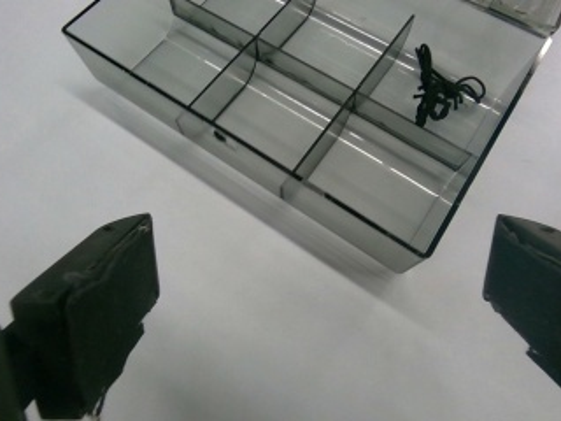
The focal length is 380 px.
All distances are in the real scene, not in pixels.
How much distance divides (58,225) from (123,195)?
0.108ft

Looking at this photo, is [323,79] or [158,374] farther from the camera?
[323,79]

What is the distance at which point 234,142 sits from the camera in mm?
149

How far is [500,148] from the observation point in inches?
7.62

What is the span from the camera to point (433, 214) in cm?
18.0

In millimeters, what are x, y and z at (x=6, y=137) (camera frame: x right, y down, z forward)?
(-144, -38, 202)

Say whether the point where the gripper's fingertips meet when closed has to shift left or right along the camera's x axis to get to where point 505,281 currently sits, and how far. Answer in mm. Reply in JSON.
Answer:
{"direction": "right", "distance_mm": 39}

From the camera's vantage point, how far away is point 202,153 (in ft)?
0.645

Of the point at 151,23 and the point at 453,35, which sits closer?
the point at 453,35

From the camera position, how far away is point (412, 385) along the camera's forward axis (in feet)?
0.509

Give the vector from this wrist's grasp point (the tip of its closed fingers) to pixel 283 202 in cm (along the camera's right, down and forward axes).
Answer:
(-1.0, -1.0, 7.4)

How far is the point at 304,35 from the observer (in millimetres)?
218

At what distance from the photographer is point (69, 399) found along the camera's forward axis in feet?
0.211

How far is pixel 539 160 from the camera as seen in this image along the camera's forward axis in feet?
0.623

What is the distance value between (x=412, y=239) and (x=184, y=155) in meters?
0.120

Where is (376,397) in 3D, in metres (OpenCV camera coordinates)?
(0.039, 0.076, 0.154)

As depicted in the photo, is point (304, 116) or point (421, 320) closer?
point (421, 320)

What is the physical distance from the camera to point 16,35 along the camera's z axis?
226mm

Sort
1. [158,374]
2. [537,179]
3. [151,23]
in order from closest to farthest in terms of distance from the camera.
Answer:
1. [158,374]
2. [537,179]
3. [151,23]

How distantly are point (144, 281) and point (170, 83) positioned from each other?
0.514ft

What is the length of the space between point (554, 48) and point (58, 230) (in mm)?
287

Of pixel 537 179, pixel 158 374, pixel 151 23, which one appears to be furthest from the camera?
pixel 151 23

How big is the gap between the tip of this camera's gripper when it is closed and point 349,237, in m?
0.058

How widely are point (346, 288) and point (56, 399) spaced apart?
0.125 meters

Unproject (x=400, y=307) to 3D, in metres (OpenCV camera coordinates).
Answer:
(0.053, 0.043, 0.166)

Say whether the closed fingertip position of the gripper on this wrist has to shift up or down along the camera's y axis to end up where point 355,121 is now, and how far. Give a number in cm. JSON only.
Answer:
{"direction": "up", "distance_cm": 5.2}

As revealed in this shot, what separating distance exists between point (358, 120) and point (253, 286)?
99mm
